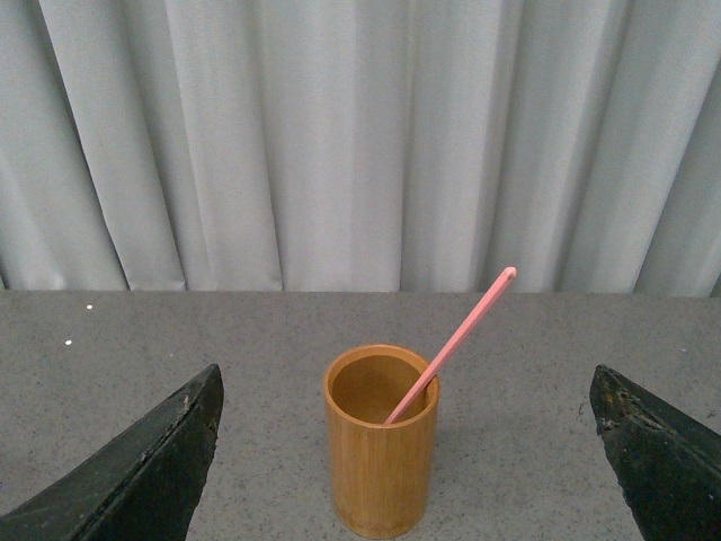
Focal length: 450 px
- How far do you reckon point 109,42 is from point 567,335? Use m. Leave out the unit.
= 0.625
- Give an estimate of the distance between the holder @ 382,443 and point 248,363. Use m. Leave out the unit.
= 0.273
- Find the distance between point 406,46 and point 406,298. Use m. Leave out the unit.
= 0.318
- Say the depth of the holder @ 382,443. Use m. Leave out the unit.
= 0.283
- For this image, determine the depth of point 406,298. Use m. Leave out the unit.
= 0.634
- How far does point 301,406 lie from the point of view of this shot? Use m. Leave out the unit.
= 0.460
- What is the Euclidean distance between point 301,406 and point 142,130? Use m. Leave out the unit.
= 0.374
